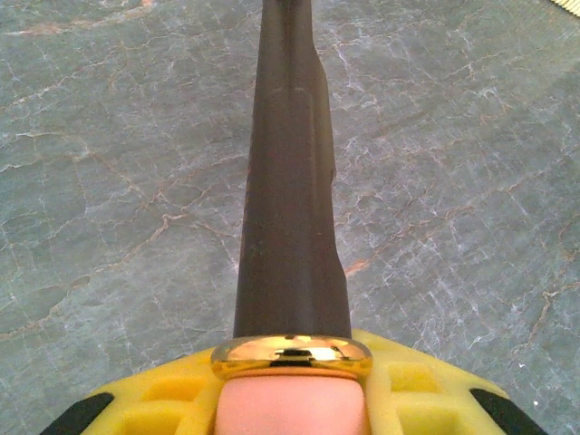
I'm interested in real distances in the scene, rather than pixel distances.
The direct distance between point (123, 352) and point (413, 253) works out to 0.199 meters.
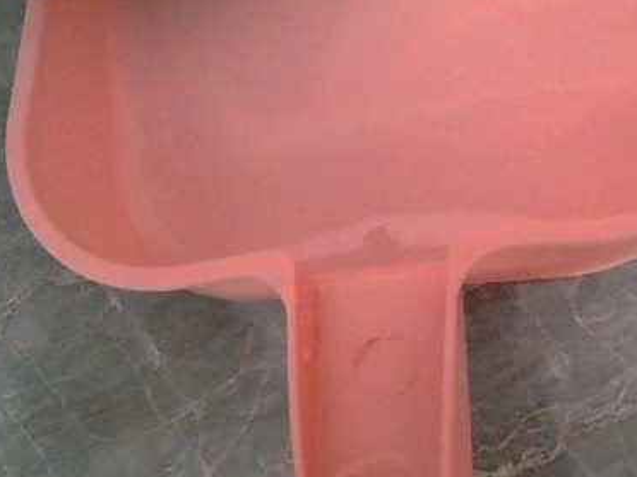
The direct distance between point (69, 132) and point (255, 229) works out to 0.042 meters.
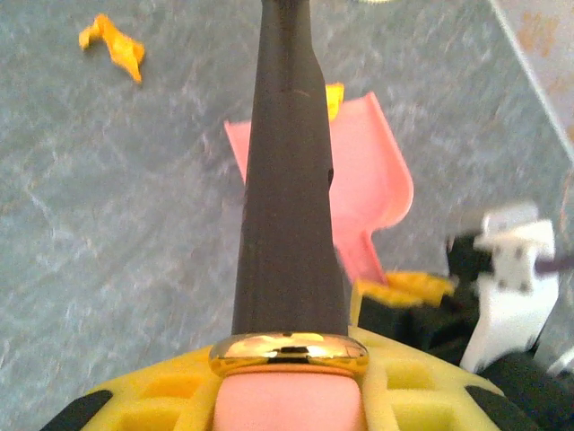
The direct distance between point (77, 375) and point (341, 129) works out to 0.296 meters.
